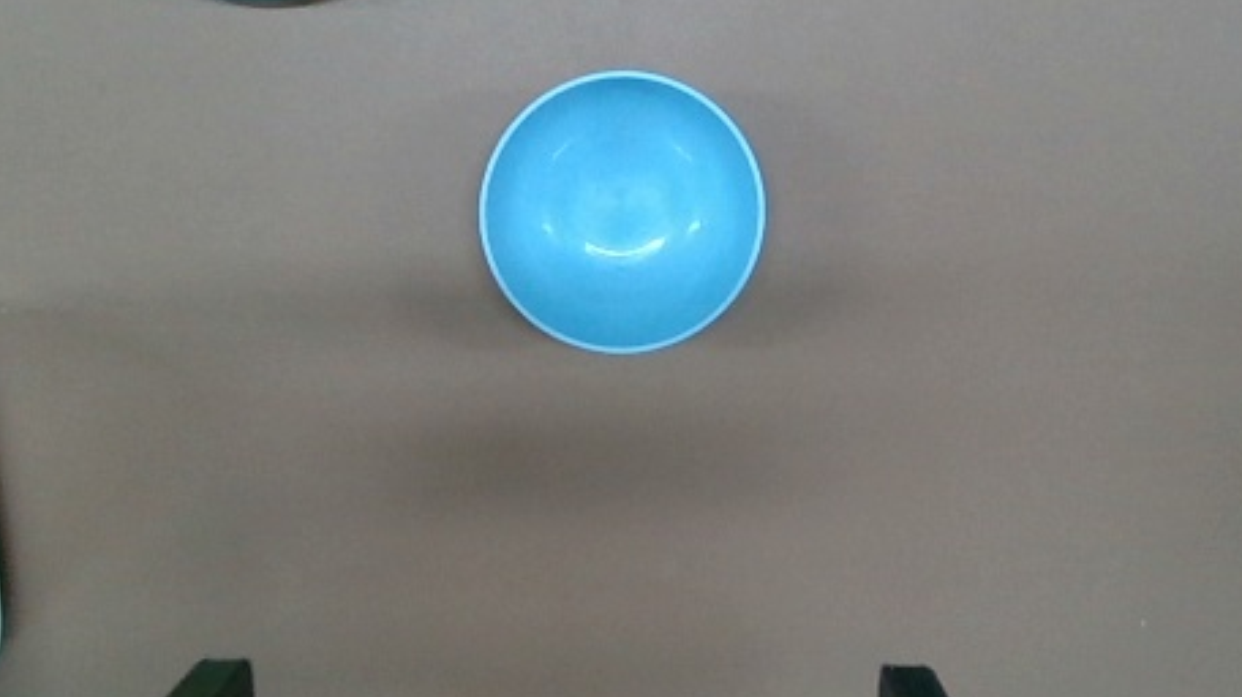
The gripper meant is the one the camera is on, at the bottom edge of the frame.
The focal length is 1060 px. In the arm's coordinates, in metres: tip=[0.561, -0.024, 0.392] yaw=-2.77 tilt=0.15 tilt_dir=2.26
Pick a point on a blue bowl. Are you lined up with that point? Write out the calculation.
Blue bowl: pixel (619, 202)
Going straight down, the gripper lands at: (581, 241)
Error right in the picture ≈ 0.020 m
Error up in the picture ≈ 0.019 m
Picture right, in the arm's axes = (cos(yaw), sin(yaw)) = (cos(-2.77), sin(-2.77)) = (-0.932, -0.363)
Picture up, in the arm's axes = (-sin(yaw), cos(yaw)) = (0.363, -0.932)
Move = error right × picture right + error up × picture up = 0.020 × (-0.932, -0.363) + 0.019 × (0.363, -0.932) = (-0.012, -0.025) m
Goal = tip + move = (0.561, -0.024) + (-0.012, -0.025) = (0.549, -0.049) m
Length of the move = √((-0.012)² + (-0.025)²) = 0.028 m
Lined up (within 0.02 m)? 0.028 ≥ 0.02, so no
